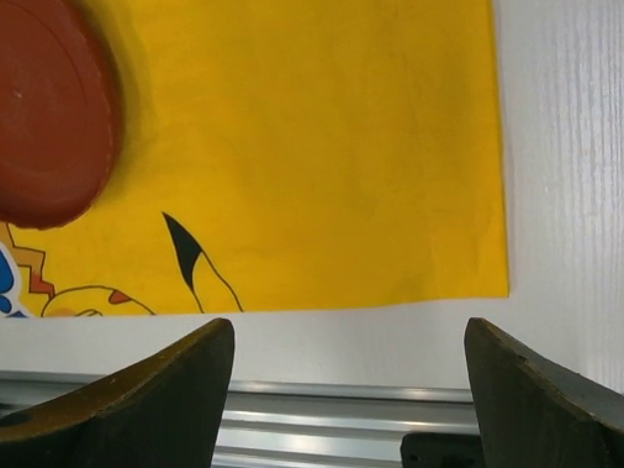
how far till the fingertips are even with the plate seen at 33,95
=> About 19.6 cm along the axis.
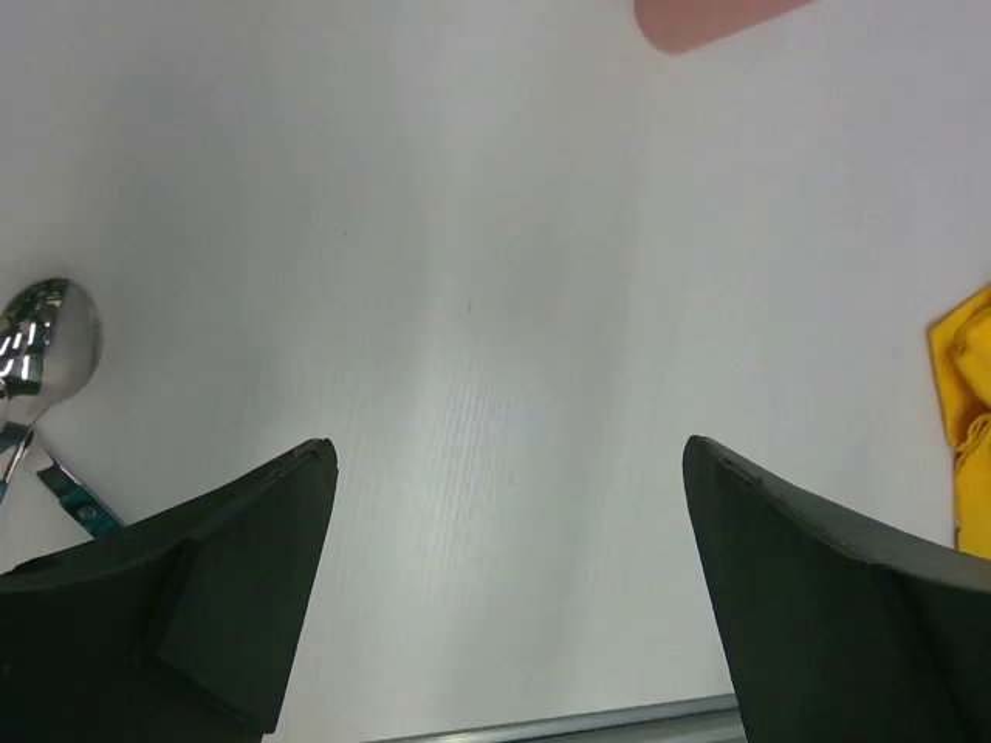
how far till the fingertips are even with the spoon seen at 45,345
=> About 10.0 cm along the axis.
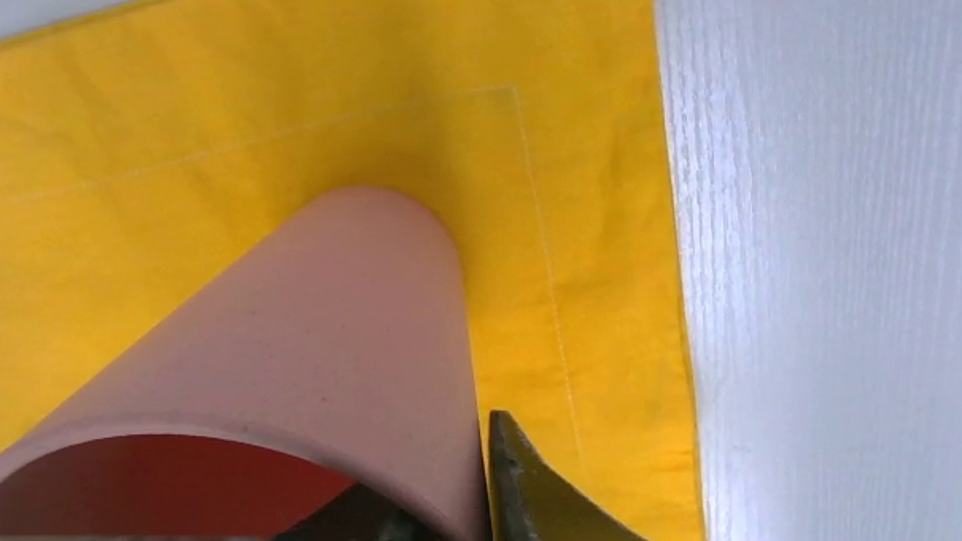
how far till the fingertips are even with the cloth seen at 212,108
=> About 9.1 cm along the axis.
